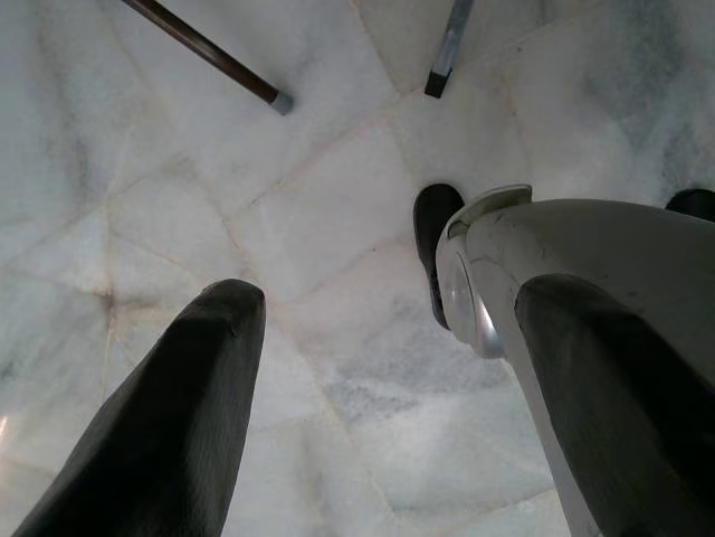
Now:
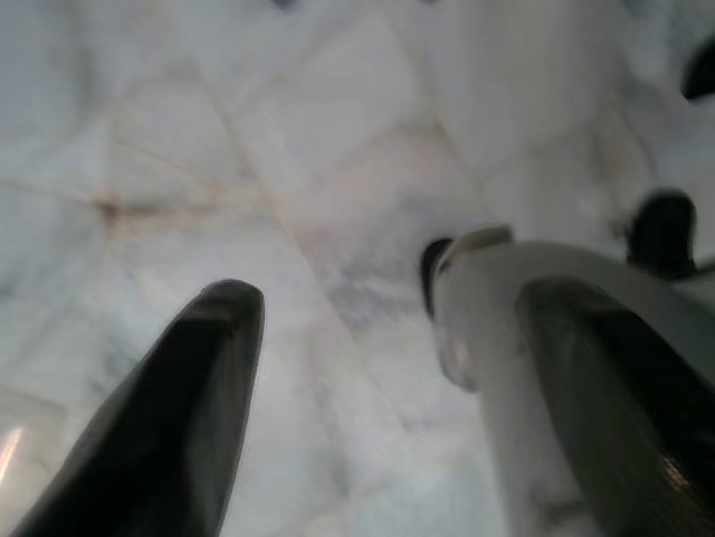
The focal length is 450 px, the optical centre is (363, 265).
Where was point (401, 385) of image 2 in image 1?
[391, 474]
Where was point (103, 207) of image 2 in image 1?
[101, 297]
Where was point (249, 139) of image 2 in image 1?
[248, 241]
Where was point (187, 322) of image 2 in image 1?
on the gripper
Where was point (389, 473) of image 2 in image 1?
out of view
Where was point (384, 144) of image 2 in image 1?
[383, 255]
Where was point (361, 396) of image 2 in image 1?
[353, 481]
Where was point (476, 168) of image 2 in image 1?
hidden
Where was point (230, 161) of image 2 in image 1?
[229, 262]
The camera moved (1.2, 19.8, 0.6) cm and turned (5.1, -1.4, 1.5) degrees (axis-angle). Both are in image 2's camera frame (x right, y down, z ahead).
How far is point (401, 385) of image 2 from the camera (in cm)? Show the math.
Same point in image 1: (391, 474)
Lens distortion: small
With the camera's turn undone = (391, 474) rotated by (-5.1, 1.4, -1.5) degrees = (410, 524)
Parallax in y = 524 - 385 = 139 px
Pixels from centre = 524 - 265 = 259 px
Depth = (focal length * move down - pixels from centre * move ahead) / parallax = (450 * 19.8 - 259 * 0.6) / 139 = (8910 - 155.4) / 139 = 8754.6 / 139 = 63.0 cm
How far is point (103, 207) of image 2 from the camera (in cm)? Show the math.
Same point in image 1: (101, 297)
Lens distortion: small
With the camera's turn undone = (101, 297) rotated by (-5.1, 1.4, -1.5) degrees = (114, 344)
Parallax in y = 344 - 207 = 137 px
Pixels from centre = 344 - 265 = 79 px
Depth = (focal length * move down - pixels from centre * move ahead) / parallax = (450 * 19.8 - 79 * 0.6) / 137 = (8910 - 47.4) / 137 = 8862.6 / 137 = 64.7 cm
